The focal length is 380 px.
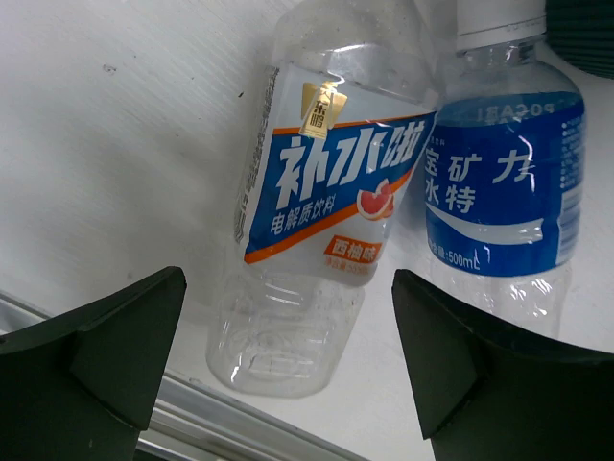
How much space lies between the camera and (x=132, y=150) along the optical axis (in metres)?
0.18

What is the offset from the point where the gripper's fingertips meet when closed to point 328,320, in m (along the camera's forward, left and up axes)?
(0.013, -0.018, -0.020)

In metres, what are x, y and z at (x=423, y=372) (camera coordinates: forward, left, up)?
(0.113, -0.037, -0.041)

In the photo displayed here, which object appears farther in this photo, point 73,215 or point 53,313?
point 53,313

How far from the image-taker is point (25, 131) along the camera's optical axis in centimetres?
16.9

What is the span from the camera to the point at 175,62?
0.16 metres

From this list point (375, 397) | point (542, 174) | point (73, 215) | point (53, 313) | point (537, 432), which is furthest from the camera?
point (375, 397)

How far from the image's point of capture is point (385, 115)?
0.12 meters

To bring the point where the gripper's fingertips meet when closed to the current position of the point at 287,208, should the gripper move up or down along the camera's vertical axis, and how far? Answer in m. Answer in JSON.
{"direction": "up", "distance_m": 0.026}

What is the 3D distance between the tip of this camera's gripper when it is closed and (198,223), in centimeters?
7.2

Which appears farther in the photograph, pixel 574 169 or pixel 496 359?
pixel 574 169

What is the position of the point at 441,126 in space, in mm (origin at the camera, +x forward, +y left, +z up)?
(152, -58, 44)

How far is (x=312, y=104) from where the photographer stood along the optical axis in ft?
0.39

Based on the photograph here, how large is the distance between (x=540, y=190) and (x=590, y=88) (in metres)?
0.10

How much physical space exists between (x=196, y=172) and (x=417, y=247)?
0.431 ft

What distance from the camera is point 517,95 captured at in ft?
0.45

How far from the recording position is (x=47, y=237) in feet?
0.63

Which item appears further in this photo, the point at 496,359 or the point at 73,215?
the point at 73,215

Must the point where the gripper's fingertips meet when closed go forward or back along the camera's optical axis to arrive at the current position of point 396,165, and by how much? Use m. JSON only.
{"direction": "back", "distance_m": 0.019}

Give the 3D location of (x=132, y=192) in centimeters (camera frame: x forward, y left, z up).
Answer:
(18.7, 8.3, 2.1)

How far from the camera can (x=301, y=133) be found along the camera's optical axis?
0.401 ft

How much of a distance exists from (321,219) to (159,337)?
69 millimetres

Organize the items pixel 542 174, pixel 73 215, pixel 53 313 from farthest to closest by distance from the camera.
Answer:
pixel 53 313 → pixel 73 215 → pixel 542 174

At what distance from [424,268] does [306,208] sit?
12.5 cm

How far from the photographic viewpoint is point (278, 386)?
174 mm

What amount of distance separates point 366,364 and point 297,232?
15.8 centimetres

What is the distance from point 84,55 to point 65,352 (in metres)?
0.14
